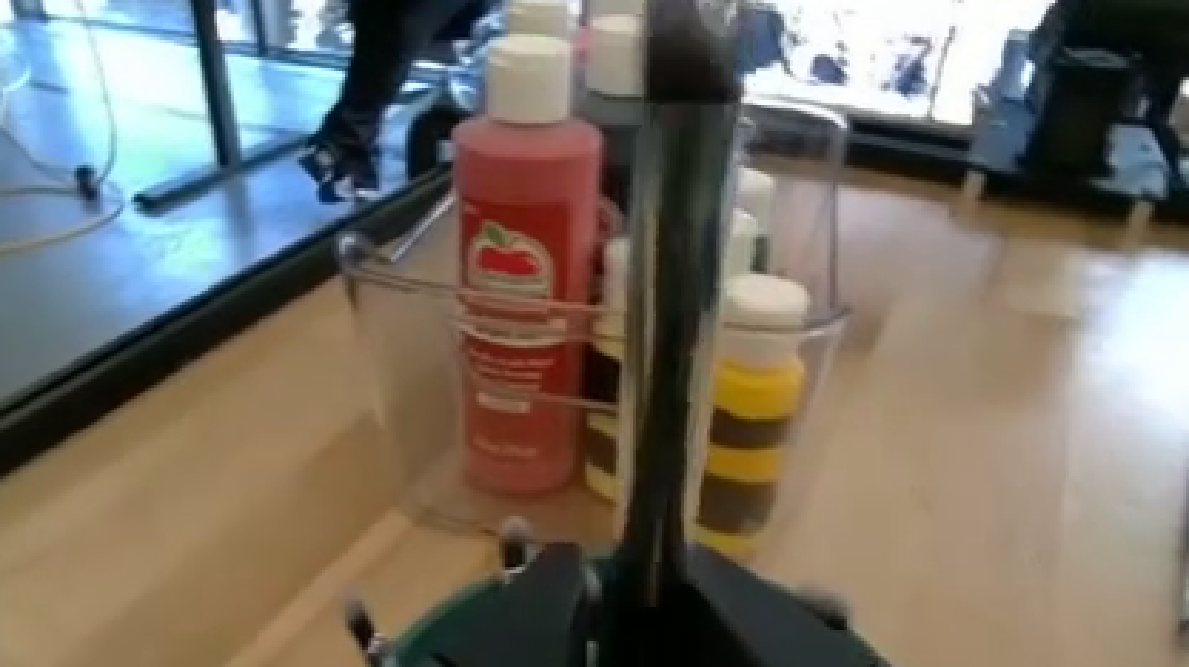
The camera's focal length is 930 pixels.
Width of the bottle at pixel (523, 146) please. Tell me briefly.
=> I'd put it at 1.8 in.
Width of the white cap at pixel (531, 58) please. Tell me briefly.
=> I'd put it at 1.1 in.
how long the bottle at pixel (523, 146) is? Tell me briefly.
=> Approximately 6.5 in.
